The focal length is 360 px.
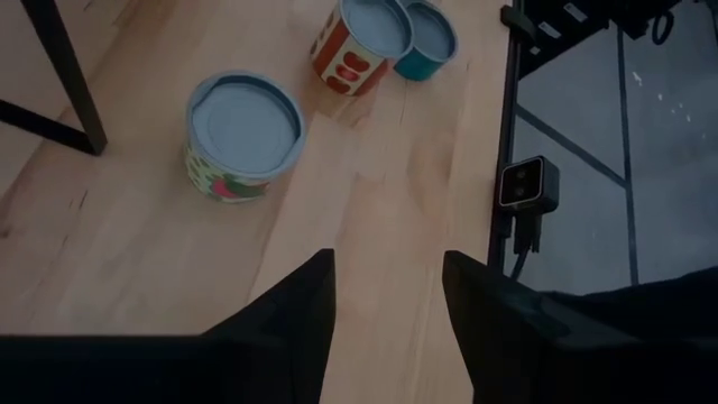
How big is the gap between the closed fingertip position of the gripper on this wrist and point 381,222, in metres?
0.18

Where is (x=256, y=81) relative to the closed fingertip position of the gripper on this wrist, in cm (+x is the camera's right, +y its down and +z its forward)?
(-7.2, -9.2, 10.3)

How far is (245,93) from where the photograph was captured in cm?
21.1

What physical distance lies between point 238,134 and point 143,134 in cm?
7.2

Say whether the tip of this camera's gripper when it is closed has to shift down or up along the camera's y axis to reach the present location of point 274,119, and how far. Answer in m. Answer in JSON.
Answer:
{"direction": "up", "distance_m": 0.070}

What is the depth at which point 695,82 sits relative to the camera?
127.49 inches

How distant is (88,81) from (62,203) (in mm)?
78

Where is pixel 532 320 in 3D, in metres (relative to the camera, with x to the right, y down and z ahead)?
(0.031, 0.021, 0.065)

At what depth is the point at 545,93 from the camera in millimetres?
2039

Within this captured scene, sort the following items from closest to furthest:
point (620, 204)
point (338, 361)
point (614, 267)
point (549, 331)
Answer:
point (549, 331) < point (338, 361) < point (614, 267) < point (620, 204)

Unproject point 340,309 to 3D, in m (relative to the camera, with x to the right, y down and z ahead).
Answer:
(-0.015, 0.074, 0.259)

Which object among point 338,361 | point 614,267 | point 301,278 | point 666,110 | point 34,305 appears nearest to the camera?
point 301,278

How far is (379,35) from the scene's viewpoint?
0.894ft

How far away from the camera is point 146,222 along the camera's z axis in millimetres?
216

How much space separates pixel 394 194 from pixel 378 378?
0.14 metres

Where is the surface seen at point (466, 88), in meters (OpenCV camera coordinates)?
(0.111, -0.125, 0.385)

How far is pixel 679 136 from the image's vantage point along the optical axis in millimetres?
2804

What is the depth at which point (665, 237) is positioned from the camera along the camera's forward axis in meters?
2.32

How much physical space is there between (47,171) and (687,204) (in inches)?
135.97

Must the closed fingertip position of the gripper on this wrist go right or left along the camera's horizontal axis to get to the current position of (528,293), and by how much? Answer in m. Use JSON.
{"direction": "right", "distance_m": 0.025}

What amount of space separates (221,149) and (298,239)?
0.288 ft

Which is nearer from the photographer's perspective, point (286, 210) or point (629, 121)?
point (286, 210)

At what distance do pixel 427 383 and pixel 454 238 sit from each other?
0.12m

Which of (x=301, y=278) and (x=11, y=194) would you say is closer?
(x=301, y=278)

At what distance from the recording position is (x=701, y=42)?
11.736 ft

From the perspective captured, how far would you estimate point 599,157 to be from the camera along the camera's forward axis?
2162mm

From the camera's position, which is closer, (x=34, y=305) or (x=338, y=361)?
(x=34, y=305)
